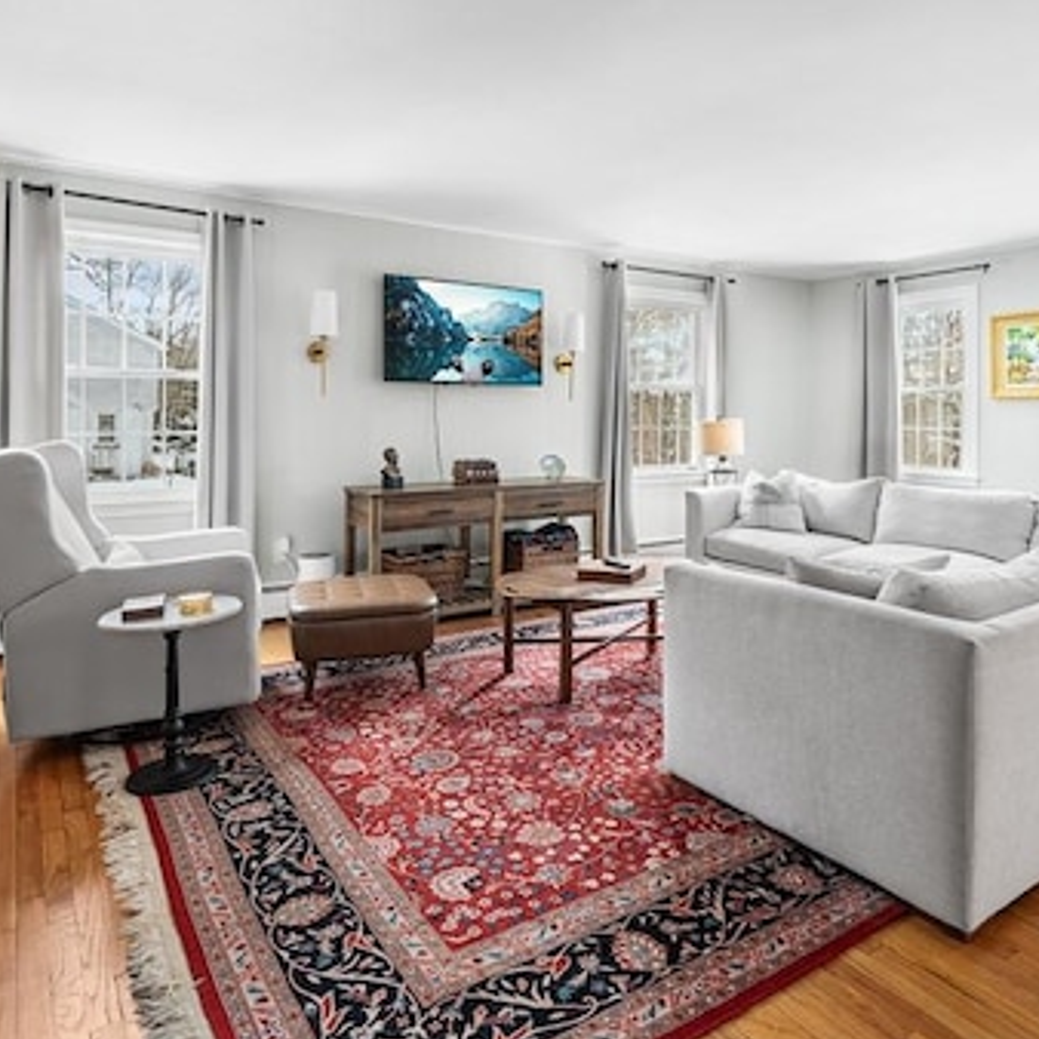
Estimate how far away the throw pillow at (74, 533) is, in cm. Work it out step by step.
Opposite edges: (48, 495), (100, 565)
Real span ≈ 32.9 cm
Span in the image = √((100 - 48)² + (565 - 495)²) = 87 px
Focal length ≈ 820 px
Depth = focal length × real span / span in the image = 820 × 32.9 / 87 = 310.1 cm
